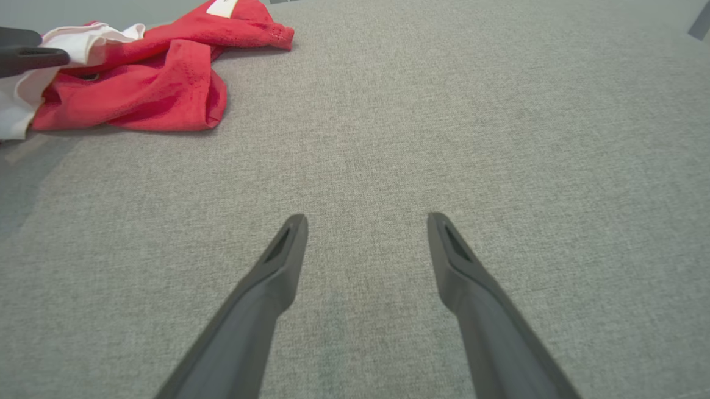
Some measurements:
Looking at this photo, would you say point (519, 256) is nearer to the camera than point (221, 201)? Yes or no? -> yes
Looking at this photo, would you say point (374, 330) is nearer to the camera than point (495, 80)? Yes or no? -> yes
Looking at this photo, would you say point (177, 324) is nearer to the camera than point (456, 11)? Yes or no? -> yes
distance from point (519, 256) to point (221, 201)? (Unit: centimeters) Tell me briefly. -> ~15.9 centimeters
distance camera point (353, 363)
(Unit: centimeters) Tell me briefly. -> Somewhere near 12.9 centimeters.
Distance, point (374, 330) to point (353, 363)? (Unit: centimeters) Tell me briefly. -> Roughly 1.6 centimeters in a straight line.
